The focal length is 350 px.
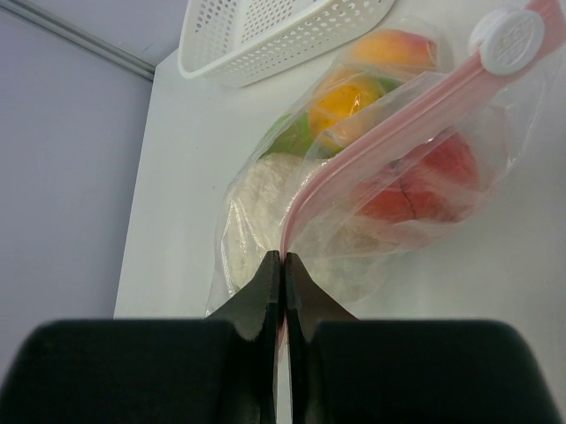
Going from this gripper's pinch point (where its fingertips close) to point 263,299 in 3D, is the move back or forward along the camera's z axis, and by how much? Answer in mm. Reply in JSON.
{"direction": "back", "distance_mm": 57}

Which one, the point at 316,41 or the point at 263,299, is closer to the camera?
the point at 263,299

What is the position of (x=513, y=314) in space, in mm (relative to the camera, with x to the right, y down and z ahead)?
(160, 70, 242)

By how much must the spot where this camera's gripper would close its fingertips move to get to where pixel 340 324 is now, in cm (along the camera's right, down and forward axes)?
(0.7, -0.9, -11.5)

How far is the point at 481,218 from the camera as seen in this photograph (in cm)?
26.9

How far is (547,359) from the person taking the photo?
0.736ft

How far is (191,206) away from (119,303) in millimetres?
290

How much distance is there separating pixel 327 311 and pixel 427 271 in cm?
23.3

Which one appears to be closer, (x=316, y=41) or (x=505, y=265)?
(x=505, y=265)

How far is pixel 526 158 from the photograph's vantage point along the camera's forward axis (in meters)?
0.26

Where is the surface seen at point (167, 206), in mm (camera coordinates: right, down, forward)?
(-220, -18, 638)

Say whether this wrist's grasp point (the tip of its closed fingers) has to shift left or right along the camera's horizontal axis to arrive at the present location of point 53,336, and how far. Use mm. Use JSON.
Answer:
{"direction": "left", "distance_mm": 21}

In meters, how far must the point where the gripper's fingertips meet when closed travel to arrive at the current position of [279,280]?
0.04

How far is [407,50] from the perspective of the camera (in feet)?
0.87

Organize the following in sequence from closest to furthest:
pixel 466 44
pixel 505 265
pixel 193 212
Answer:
pixel 505 265, pixel 466 44, pixel 193 212

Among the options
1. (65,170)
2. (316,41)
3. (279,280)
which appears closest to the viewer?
(279,280)

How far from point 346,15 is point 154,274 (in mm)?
508

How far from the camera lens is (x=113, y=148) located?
0.79 m

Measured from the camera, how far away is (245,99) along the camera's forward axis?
1.742ft

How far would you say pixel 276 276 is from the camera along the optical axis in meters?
0.11

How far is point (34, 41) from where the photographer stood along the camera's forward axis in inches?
27.23

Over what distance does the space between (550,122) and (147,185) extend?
0.68 metres

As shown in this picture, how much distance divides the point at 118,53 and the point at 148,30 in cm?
11.8

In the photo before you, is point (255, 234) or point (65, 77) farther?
point (65, 77)

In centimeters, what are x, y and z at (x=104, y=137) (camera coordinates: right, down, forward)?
(-41.0, -17.7, 77.5)

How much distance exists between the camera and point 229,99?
0.56m

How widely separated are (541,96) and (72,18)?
0.84 meters
